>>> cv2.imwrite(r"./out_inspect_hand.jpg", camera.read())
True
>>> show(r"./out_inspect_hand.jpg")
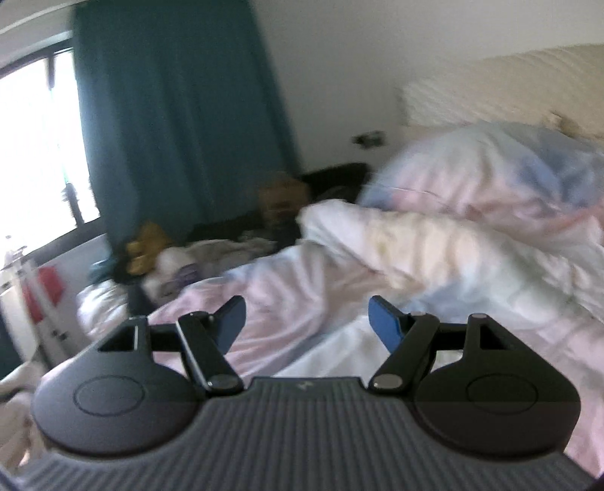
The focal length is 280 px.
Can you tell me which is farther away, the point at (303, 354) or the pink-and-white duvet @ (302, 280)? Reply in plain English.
The pink-and-white duvet @ (302, 280) is deeper.
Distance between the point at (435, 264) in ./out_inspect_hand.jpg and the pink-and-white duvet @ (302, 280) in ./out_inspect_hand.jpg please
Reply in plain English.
Roughly 271 mm.
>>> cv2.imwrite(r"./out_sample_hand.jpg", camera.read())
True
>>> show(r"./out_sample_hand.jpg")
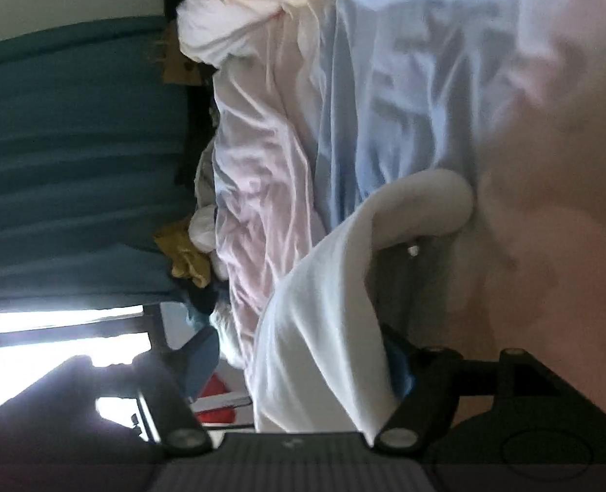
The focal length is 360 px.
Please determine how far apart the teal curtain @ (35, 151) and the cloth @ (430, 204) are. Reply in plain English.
My estimate is 1814 mm.
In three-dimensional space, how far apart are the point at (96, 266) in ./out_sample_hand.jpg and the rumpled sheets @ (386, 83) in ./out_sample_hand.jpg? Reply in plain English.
Close to 1541 mm.
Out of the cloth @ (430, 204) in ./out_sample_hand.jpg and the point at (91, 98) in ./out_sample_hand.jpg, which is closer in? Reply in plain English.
It looks like the cloth @ (430, 204) in ./out_sample_hand.jpg is nearer.
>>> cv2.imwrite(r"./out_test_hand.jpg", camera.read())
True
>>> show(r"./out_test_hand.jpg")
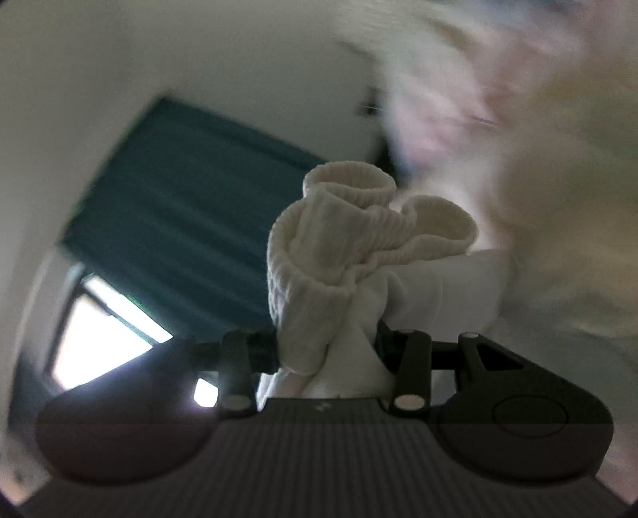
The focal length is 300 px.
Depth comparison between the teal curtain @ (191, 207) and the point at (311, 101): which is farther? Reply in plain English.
The teal curtain @ (191, 207) is the more distant one.
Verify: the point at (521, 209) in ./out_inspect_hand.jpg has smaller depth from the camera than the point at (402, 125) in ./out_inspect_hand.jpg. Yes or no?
yes
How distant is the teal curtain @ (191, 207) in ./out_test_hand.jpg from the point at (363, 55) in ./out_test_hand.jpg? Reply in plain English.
About 1345 mm apart.
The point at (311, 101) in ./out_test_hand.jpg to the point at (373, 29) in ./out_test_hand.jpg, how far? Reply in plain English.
Roughly 691 mm.
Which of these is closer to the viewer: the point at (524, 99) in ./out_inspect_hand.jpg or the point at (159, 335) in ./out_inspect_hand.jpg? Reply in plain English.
Going with the point at (159, 335) in ./out_inspect_hand.jpg.
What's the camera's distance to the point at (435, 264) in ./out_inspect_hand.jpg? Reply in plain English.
448 mm from the camera.
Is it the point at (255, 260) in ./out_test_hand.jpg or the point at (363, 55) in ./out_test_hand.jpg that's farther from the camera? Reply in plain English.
I think the point at (255, 260) in ./out_test_hand.jpg.
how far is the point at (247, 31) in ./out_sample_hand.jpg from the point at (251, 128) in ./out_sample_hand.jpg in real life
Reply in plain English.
164 mm
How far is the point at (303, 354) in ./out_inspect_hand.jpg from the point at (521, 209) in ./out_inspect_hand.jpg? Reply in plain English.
Approximately 553 mm.
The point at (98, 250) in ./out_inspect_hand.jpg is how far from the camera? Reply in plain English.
Around 1326 mm.
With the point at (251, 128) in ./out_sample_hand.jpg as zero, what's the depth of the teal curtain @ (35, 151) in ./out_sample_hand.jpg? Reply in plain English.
About 888 mm further away.
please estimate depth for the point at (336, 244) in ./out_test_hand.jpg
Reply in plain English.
107 mm from the camera.
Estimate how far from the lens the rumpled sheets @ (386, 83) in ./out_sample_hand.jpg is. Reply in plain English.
Estimated at 224 mm.
